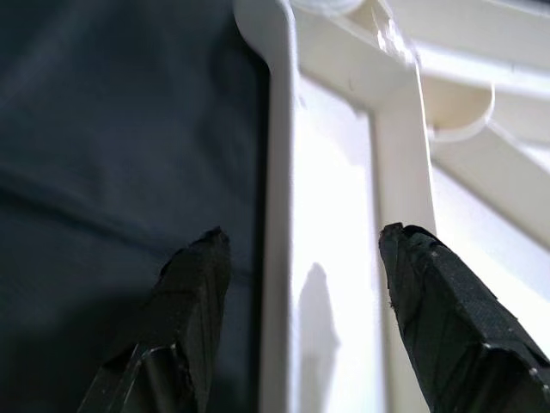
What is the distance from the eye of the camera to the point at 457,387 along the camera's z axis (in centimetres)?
6.6

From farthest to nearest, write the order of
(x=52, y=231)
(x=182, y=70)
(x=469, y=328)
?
(x=182, y=70)
(x=52, y=231)
(x=469, y=328)

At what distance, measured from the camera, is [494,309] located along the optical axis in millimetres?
65

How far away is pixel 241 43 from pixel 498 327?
0.551ft

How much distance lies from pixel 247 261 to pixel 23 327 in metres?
0.07

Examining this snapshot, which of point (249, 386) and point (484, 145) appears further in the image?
point (484, 145)

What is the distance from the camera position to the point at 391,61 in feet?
0.56

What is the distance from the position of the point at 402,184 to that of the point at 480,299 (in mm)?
109

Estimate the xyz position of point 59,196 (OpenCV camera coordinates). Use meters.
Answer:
(-0.072, -0.002, 0.117)

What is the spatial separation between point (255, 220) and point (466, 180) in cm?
13.8

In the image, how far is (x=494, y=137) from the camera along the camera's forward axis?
0.19m

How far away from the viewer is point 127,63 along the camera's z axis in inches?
5.90

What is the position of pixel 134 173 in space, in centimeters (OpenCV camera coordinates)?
(-5.3, -1.1, 13.1)

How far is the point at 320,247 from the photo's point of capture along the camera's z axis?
5.95 inches

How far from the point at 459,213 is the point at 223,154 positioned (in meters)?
0.14

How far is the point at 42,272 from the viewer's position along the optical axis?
10.7cm

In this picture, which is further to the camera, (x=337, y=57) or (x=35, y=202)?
(x=337, y=57)

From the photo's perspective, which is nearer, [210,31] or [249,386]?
[249,386]

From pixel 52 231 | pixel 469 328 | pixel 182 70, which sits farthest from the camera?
pixel 182 70

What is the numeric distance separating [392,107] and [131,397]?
17.6 cm

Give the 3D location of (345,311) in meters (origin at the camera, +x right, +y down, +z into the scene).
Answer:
(0.028, 0.045, 0.143)

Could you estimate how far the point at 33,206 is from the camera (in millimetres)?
113

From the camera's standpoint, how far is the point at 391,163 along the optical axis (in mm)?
178
